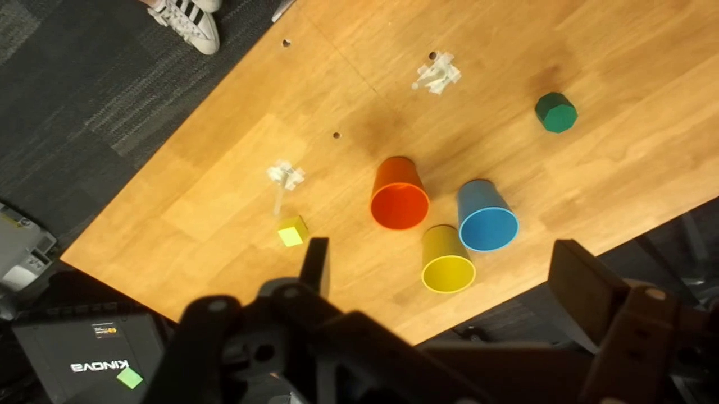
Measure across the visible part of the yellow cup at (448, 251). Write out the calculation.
True size ≈ 10.1 cm
Endpoints: (448, 225), (448, 293)
Size in pixels = 293 − 225 = 68 px
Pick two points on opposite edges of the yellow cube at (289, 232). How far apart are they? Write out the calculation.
True size ≈ 4.2 cm
Endpoints: (280, 236), (306, 227)
Size in pixels = √((306 − 280)² + (236 − 227)²) = 28 px
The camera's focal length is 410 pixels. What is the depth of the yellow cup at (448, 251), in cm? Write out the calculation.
Depth = focal length × true size ÷ size in pixels = 410 × 10.1 ÷ 68 = 60.9 cm
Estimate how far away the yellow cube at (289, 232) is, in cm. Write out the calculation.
Depth = focal length × true size ÷ size in pixels = 410 × 4.2 ÷ 28 = 61.5 cm
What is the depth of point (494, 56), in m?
0.492
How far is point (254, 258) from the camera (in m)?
0.703
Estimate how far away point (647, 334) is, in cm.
9.0
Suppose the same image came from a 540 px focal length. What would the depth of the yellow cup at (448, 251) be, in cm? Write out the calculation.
Depth = focal length × true size ÷ size in pixels = 540 × 10.1 ÷ 68 = 80.2 cm
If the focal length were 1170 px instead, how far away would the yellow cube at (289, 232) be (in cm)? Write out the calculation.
Depth = focal length × true size ÷ size in pixels = 1170 × 4.2 ÷ 28 = 175.5 cm
